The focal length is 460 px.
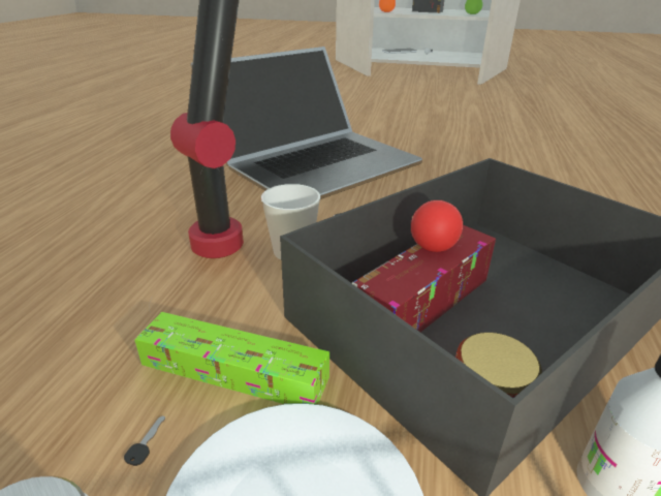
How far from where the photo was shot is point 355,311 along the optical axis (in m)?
0.45

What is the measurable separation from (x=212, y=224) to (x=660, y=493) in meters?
0.58

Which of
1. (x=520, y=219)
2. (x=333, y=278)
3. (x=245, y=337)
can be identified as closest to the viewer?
(x=333, y=278)

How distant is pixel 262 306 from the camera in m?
0.61

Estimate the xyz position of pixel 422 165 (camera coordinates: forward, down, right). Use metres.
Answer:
(1.026, -0.182, 0.205)

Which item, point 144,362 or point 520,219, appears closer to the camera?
point 144,362

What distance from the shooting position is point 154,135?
1178 mm

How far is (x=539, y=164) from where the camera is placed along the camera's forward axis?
3.407ft

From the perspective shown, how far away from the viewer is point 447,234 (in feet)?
1.80

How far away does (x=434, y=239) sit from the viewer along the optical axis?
552mm

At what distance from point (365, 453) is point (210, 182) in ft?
1.36

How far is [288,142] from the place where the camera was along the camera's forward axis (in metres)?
1.08

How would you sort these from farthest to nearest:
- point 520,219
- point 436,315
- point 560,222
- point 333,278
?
1. point 520,219
2. point 560,222
3. point 436,315
4. point 333,278

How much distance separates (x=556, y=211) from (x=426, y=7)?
164.2cm

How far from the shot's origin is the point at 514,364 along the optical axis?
473 millimetres

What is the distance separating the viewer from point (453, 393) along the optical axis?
1.234 ft

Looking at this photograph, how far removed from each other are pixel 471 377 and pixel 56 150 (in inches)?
43.15

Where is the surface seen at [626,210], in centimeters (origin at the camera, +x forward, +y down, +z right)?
(60.1, -4.9, 38.4)

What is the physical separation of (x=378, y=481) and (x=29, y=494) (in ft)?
0.84

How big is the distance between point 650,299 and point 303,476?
397mm

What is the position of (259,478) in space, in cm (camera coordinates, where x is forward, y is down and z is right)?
(40.2, 20.0, -6.1)

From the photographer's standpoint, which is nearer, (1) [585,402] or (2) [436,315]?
(1) [585,402]

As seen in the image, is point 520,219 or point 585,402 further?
point 520,219
